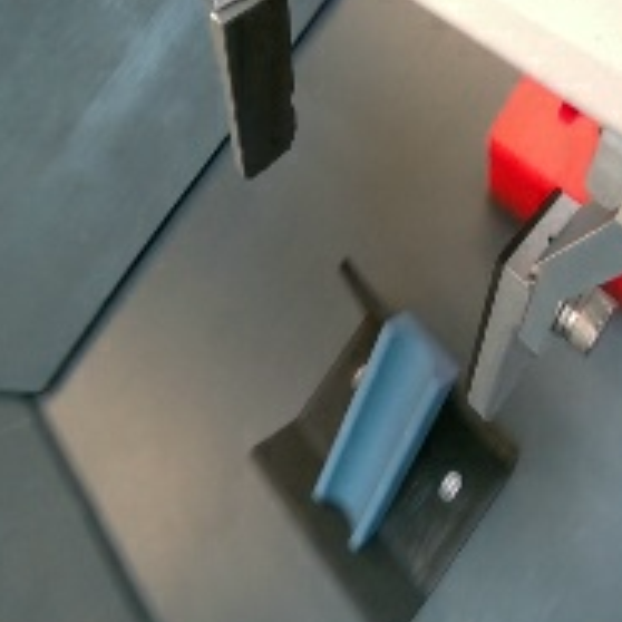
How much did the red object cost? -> Can't tell from the photo.
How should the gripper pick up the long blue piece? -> Grip its long sides, then lift.
In the actual world, the spot at pixel (409, 443) is how far from the dark fixture at (429, 533)? Measure in metres. No need to be exact. Return JSON. -> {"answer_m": 0.07}
What's the extra depth of the dark fixture at (429, 533) beyond the spot at pixel (409, 443)? Measure in metres. No need to be exact. Return JSON. -> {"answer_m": 0.04}
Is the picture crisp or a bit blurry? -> A bit blurry.
